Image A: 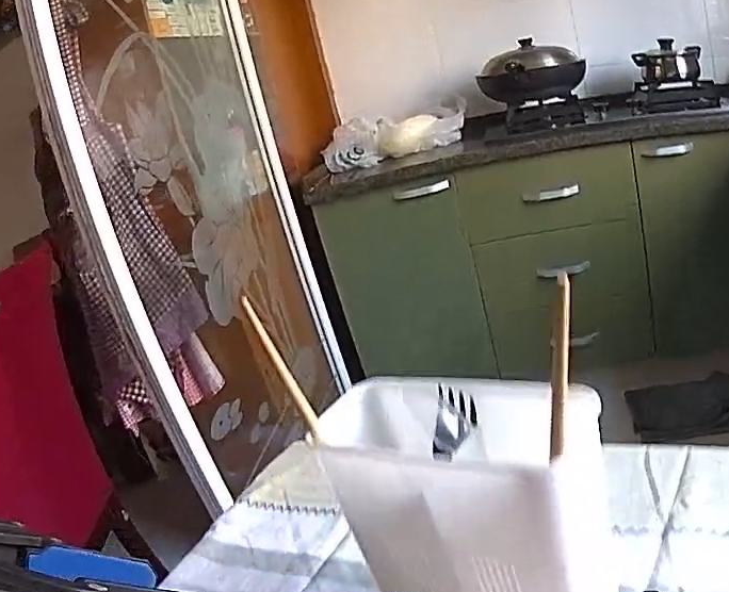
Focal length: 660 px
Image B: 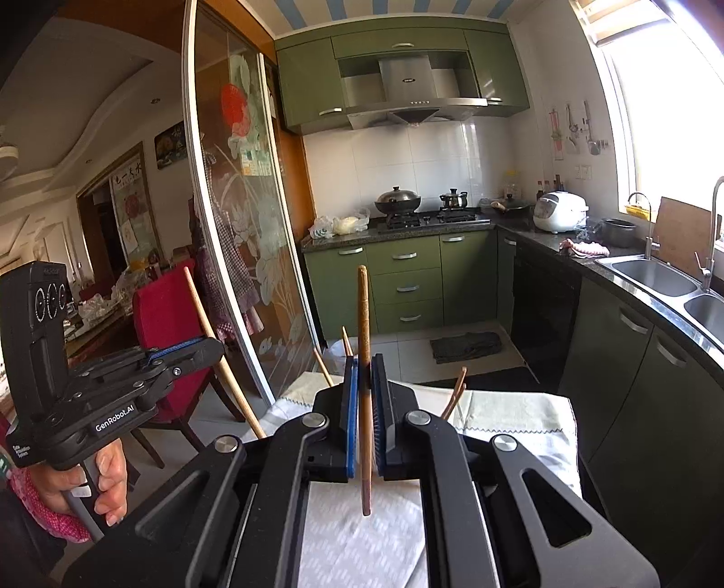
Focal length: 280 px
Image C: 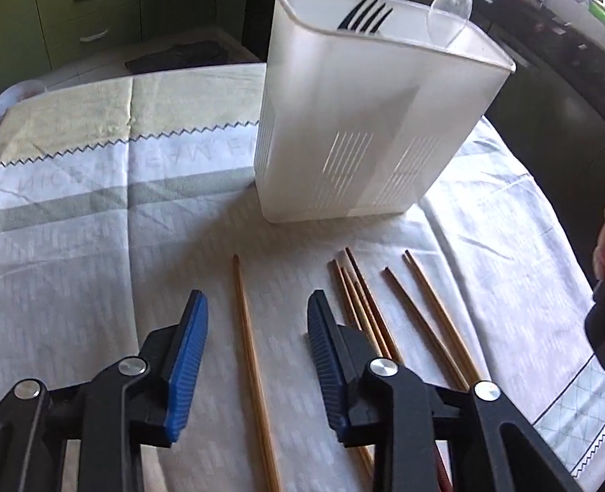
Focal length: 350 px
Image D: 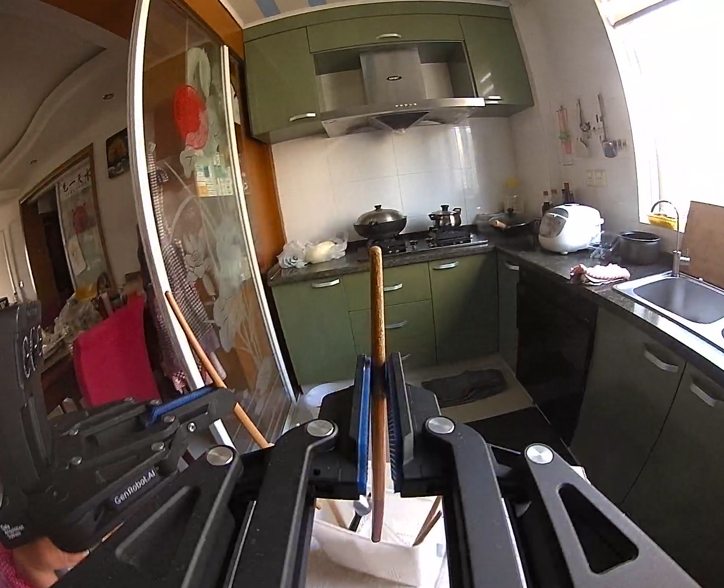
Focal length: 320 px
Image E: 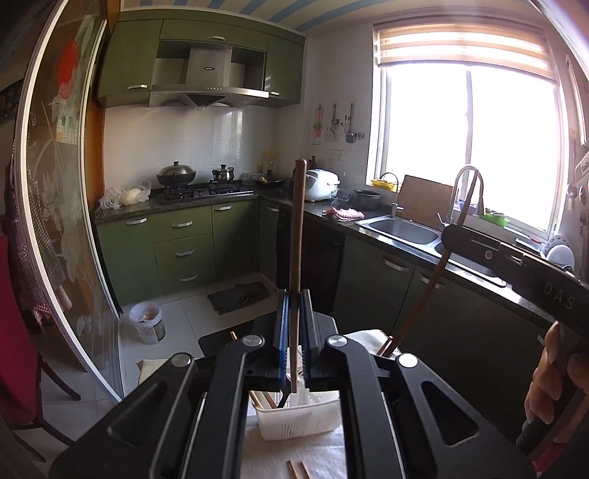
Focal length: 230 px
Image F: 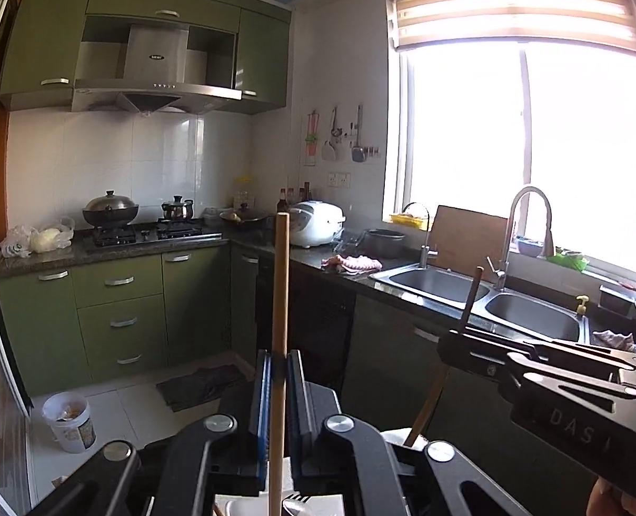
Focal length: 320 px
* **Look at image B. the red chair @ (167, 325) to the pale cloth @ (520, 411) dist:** 116.7 centimeters
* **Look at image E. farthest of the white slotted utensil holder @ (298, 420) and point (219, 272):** point (219, 272)
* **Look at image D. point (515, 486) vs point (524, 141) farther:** point (524, 141)
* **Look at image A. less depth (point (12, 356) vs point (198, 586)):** point (198, 586)
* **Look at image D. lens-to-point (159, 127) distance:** 78.9 centimeters
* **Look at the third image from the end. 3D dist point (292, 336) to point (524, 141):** 199.0 centimeters
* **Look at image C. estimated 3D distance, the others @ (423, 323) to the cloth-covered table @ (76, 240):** 26.0 centimeters
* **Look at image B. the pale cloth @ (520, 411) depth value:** 41.4 centimeters
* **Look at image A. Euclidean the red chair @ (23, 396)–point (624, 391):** 158.7 centimeters
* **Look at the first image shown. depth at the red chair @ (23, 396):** 110.7 centimeters
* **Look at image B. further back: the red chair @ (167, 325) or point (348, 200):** point (348, 200)
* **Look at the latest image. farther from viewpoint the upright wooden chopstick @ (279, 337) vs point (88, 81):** point (88, 81)
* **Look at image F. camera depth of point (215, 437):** 6.9 centimeters
